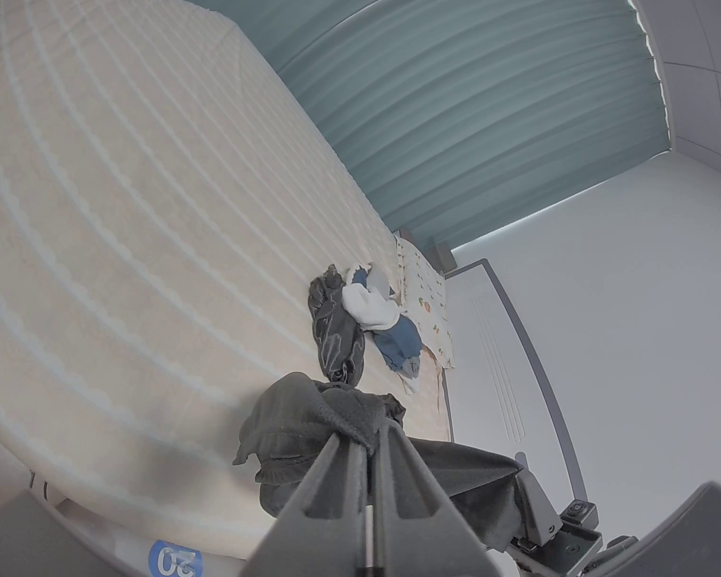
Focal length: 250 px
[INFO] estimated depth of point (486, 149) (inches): 53.5
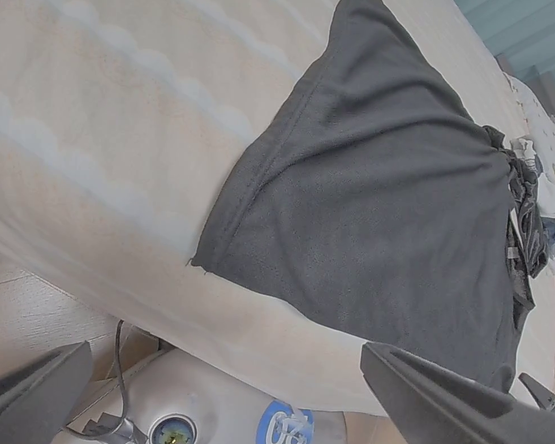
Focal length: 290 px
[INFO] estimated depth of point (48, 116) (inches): 4.2
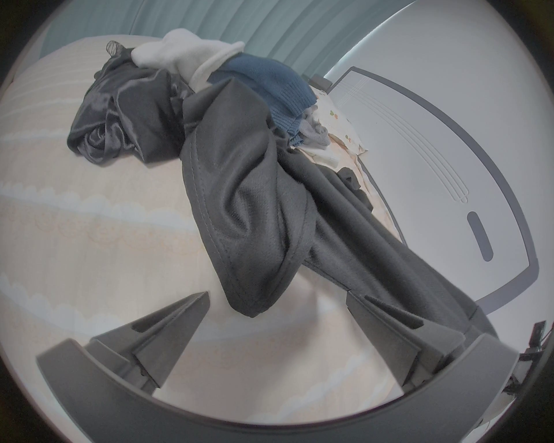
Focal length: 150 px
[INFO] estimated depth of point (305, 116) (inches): 10.1
